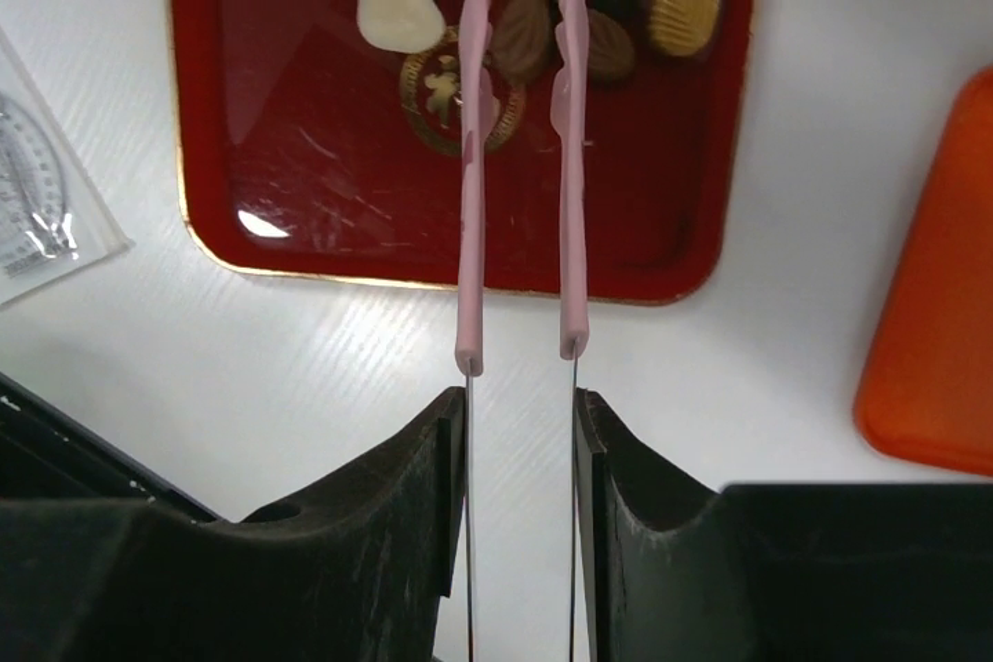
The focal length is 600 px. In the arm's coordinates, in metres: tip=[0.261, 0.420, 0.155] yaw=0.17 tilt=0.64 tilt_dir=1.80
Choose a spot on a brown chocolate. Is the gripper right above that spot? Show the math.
Brown chocolate: pixel (519, 35)
Where the gripper would land: (547, 299)
Error right in the picture ≈ -0.011 m
Error up in the picture ≈ 0.113 m
Picture right, in the arm's axes = (cos(yaw), sin(yaw)) = (cos(0.17), sin(0.17)) = (0.986, 0.169)
Picture up, in the arm's axes = (-sin(yaw), cos(yaw)) = (-0.169, 0.986)
Move = error right × picture right + error up × picture up = -0.011 × (0.986, 0.169) + 0.113 × (-0.169, 0.986) = (-0.030, 0.110) m
Goal = tip + move = (0.261, 0.420) + (-0.030, 0.110) = (0.231, 0.530) m
Length of the move = √((-0.030)² + 0.110²) = 0.114 m
Lined up (within 0.02 m)? 0.114 ≥ 0.02, so no
